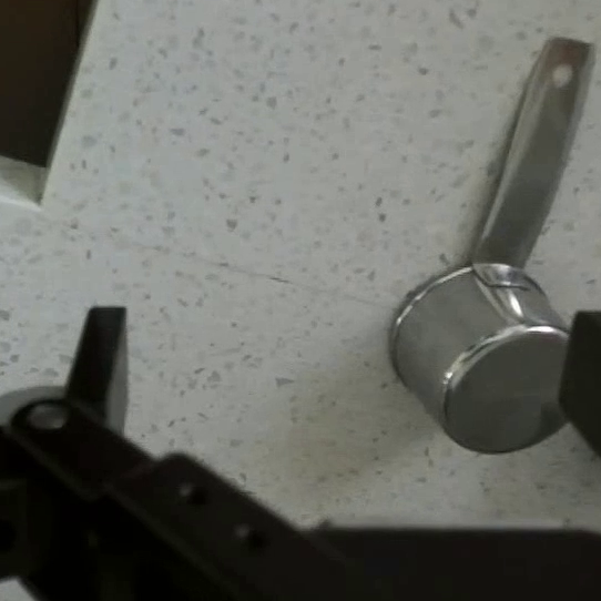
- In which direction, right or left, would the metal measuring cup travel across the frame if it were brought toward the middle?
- Left
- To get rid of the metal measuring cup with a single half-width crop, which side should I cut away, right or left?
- Right
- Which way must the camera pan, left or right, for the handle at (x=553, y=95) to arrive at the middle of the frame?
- Right
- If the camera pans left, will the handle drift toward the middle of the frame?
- No
